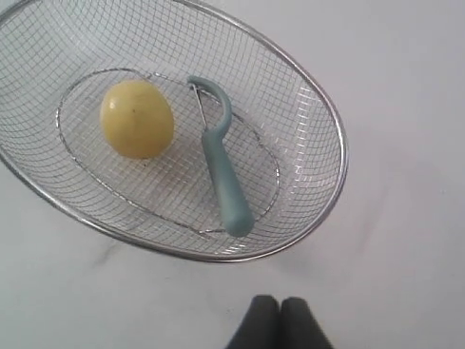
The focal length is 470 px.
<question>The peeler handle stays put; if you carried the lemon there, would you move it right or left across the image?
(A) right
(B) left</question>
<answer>A</answer>
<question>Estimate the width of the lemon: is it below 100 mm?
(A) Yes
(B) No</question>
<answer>A</answer>
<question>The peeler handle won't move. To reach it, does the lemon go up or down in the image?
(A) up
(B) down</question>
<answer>B</answer>
